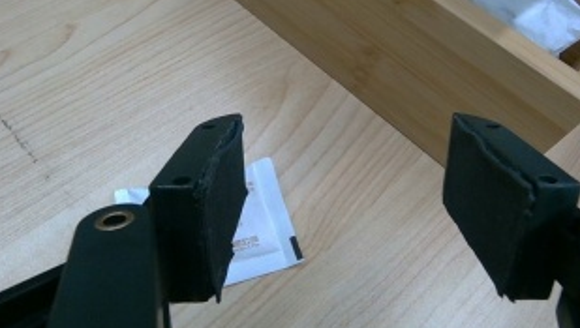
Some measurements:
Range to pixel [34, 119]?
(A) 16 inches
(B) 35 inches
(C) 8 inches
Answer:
C
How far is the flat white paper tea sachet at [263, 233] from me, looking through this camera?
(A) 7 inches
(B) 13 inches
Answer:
A
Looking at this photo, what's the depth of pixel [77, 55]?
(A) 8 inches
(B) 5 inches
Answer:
A
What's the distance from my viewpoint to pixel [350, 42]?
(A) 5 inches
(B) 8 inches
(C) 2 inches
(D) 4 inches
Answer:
B
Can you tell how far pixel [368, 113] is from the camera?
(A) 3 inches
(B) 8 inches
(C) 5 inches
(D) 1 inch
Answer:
B
